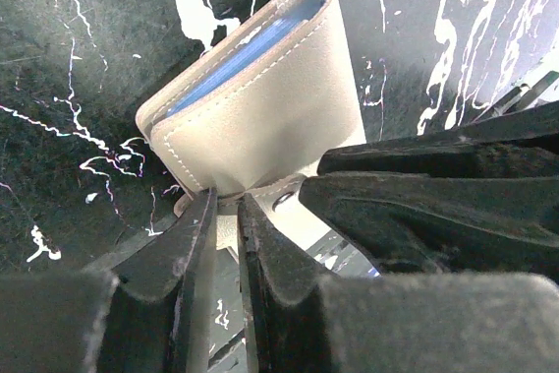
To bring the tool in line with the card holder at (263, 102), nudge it right.
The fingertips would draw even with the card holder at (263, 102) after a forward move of 1 centimetre.
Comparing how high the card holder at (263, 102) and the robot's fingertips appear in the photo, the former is higher.
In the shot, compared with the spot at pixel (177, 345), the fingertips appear higher.
